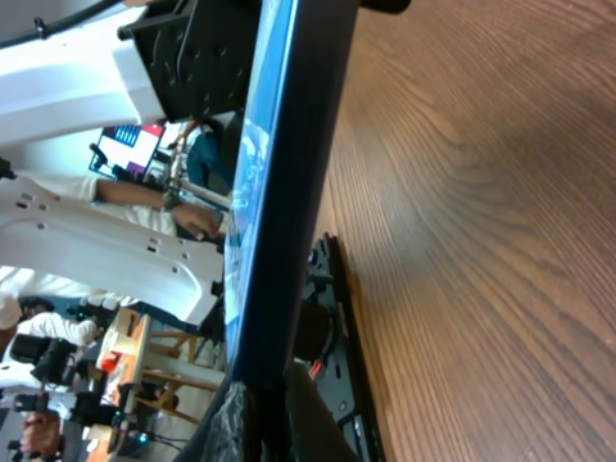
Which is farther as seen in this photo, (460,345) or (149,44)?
(460,345)

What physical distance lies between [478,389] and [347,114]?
1.647ft

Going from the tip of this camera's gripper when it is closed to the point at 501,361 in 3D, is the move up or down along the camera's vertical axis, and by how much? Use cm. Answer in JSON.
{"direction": "down", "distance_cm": 5.9}

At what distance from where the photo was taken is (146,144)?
243.5 cm

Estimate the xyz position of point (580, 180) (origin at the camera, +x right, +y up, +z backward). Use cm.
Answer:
(19.6, 3.7, -31.1)

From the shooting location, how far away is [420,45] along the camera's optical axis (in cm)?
58.5

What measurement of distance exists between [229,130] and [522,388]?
10.640ft

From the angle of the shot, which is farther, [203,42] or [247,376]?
[203,42]

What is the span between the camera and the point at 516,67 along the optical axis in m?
0.41

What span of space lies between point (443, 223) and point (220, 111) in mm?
258

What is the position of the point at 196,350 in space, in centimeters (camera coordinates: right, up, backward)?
(-62.5, -67.3, -230.1)

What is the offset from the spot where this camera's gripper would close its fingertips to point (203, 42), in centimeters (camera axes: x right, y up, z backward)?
(-4.8, 13.1, -11.6)

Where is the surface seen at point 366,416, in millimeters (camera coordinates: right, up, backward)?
(52, -168, -380)

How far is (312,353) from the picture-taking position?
1.418ft

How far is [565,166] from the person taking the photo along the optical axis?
0.33 meters

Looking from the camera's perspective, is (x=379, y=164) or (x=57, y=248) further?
(x=379, y=164)

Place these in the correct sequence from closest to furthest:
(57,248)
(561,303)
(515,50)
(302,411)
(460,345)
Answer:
(302,411)
(561,303)
(57,248)
(460,345)
(515,50)

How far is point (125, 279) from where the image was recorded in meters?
0.34

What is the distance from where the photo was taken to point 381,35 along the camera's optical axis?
2.328 ft

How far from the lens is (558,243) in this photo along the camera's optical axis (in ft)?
1.01

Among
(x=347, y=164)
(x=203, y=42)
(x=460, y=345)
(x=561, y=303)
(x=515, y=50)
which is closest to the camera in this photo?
(x=203, y=42)

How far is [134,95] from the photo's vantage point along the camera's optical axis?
230 millimetres

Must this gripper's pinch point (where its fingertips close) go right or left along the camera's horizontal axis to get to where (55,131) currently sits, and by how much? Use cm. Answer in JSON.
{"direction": "left", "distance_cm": 14.9}

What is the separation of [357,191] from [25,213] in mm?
392

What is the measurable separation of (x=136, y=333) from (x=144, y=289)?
4.546ft

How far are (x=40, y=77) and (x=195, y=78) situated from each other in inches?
3.53

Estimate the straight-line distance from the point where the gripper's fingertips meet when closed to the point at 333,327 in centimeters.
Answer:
35.2
